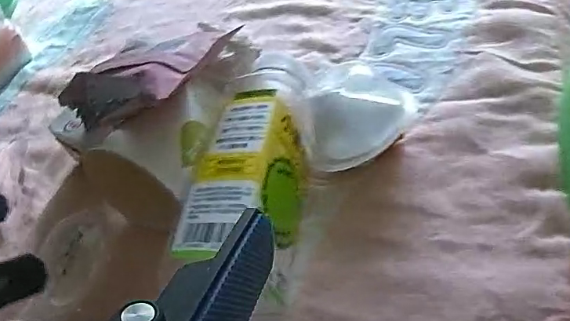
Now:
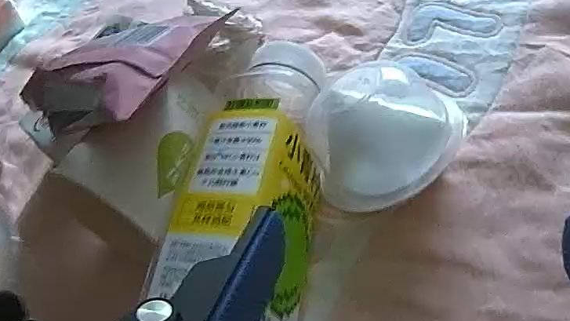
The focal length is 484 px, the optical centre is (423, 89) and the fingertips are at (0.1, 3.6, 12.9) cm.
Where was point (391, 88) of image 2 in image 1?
[360, 85]
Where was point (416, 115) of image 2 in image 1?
[379, 102]
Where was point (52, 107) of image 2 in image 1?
[95, 100]
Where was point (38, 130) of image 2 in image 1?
[69, 130]
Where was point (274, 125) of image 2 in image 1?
[273, 106]
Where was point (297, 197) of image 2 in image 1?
[290, 161]
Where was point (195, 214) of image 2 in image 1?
[216, 168]
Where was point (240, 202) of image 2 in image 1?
[250, 158]
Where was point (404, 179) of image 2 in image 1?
[370, 144]
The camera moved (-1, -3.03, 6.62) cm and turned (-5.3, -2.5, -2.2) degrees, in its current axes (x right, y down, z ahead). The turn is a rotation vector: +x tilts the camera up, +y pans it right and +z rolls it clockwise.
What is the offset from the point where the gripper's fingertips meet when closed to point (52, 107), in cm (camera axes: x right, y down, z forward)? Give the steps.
Same point in image 1: (95, 100)
Lens distortion: too large to triangulate
Depth by eye ~ 17.5 cm
Right of the camera ~ -17.2 cm
Down from the camera ~ 0.9 cm
Offset = (right, down, depth) - fingertips = (-17.2, 0.9, 17.5) - (0.1, 3.6, 12.9) = (-17.3, -2.7, 4.6) cm
Would closing now pinch that exact spot? no
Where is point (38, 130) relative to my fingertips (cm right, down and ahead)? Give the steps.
Same point in image 1: (69, 130)
Lens distortion: too large to triangulate
Depth by eye ~ 22.2 cm
Right of the camera ~ -23.2 cm
Down from the camera ~ 2.5 cm
Offset = (right, down, depth) - fingertips = (-23.2, 2.5, 22.2) - (0.1, 3.6, 12.9) = (-23.3, -1.1, 9.3) cm
Would closing now pinch that exact spot? no
